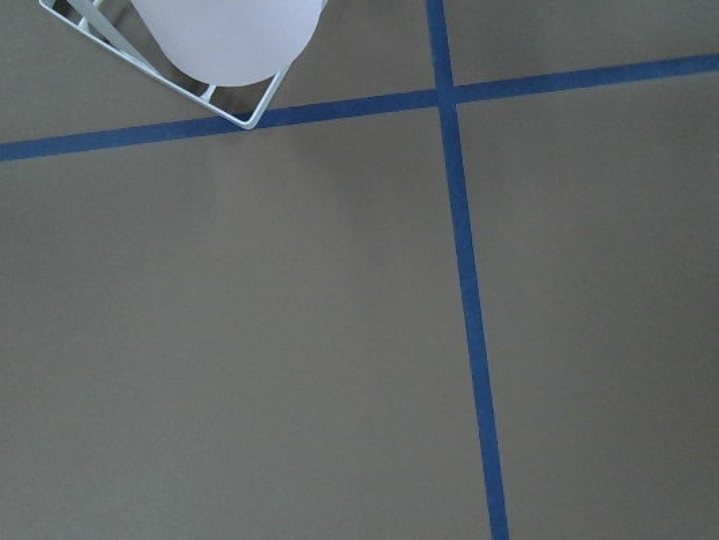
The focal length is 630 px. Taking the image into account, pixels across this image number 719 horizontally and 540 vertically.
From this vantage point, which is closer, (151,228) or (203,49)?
(203,49)

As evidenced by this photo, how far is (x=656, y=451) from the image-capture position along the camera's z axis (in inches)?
14.50

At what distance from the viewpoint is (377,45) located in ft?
1.155

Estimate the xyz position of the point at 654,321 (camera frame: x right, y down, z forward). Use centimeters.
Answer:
(16.8, 2.9, 36.5)

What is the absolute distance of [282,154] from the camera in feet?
1.160

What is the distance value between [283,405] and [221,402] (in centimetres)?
3.6

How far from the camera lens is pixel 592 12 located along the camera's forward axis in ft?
1.167

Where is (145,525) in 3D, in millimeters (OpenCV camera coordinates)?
(-124, 148, 360)

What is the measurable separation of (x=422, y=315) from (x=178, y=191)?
6.14 inches

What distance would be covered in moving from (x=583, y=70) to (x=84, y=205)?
0.960ft

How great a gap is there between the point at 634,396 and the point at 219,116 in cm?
28.5

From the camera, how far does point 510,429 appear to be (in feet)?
1.197

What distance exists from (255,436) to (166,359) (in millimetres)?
68

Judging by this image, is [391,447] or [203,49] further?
[391,447]

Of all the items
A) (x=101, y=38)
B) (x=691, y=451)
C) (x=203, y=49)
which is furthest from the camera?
(x=691, y=451)

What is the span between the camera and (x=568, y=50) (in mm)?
356

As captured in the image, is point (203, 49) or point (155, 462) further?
point (155, 462)

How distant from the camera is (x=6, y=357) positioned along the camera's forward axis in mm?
353

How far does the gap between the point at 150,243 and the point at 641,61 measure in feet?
0.971

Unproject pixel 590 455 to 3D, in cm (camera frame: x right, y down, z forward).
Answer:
(13.2, 10.6, 36.7)

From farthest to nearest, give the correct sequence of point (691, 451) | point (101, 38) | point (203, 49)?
1. point (691, 451)
2. point (101, 38)
3. point (203, 49)

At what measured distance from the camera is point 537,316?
0.362 m

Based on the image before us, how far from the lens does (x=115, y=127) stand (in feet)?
1.147
